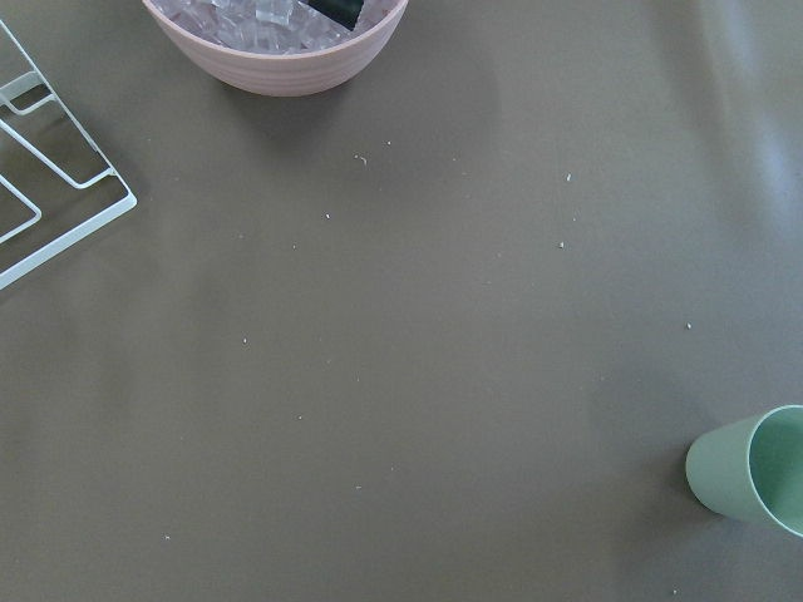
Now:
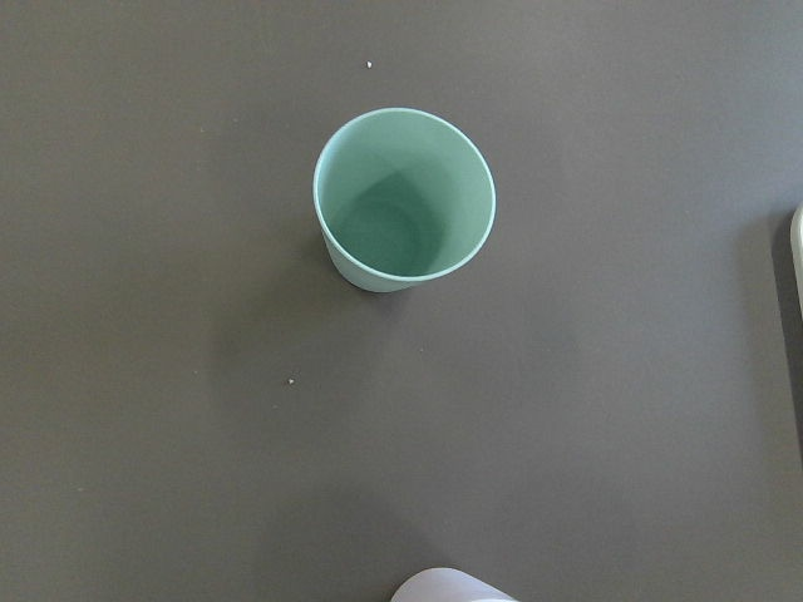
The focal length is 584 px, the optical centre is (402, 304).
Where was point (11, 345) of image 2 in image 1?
[474, 570]
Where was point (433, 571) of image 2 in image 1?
out of view
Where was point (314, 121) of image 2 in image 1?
[657, 375]
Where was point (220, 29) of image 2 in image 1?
[581, 308]
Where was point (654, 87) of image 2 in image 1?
out of view
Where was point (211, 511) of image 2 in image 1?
out of view
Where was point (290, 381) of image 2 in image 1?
[674, 592]
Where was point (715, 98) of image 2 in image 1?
out of view
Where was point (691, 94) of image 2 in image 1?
out of view
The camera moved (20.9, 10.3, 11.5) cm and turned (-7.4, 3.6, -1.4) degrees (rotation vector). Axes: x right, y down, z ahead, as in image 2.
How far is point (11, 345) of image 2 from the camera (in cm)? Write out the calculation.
Same point in image 1: (474, 570)
Lens distortion: small
With the camera's turn undone = (474, 570) rotated by (7.4, -3.6, 1.4) degrees = (429, 484)
Parallax in x = 429 - 11 = 418 px
Pixels from centre = 429 - 402 = 27 px
Depth = (focal length * move right - pixels from centre * move ahead) / parallax = (584 * 20.9 - 27 * 11.5) / 418 = (12205.6 - 310.5) / 418 = 11895.1 / 418 = 28.5 cm
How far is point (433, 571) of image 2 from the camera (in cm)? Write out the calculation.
Same point in image 1: out of view, so can't triangulate
Depth ~ 29.7 cm
